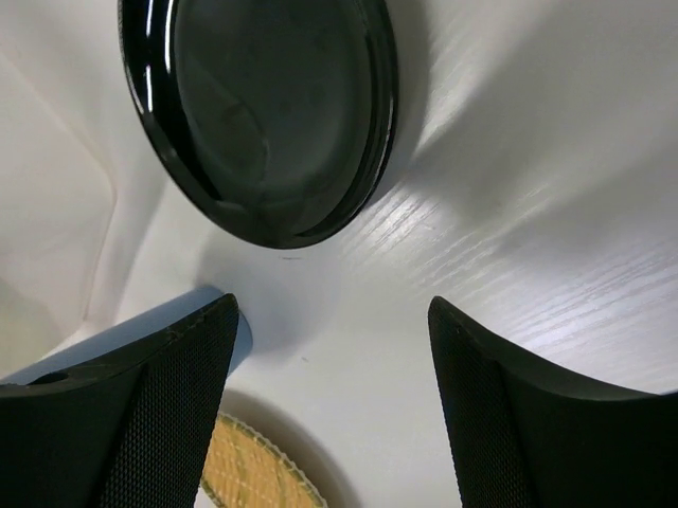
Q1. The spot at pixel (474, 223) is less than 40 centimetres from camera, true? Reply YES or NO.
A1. YES.

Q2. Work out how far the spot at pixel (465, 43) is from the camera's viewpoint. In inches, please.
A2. Roughly 5.4 inches from the viewpoint.

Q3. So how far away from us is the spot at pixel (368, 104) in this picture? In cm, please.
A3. That's 15.0 centimetres.

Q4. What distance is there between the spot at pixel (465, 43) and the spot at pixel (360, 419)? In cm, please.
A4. I'd say 21.4 centimetres.

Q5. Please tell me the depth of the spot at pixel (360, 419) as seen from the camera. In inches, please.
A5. 10.1 inches from the camera.

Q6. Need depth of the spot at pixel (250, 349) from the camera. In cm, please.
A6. Around 28.7 centimetres.

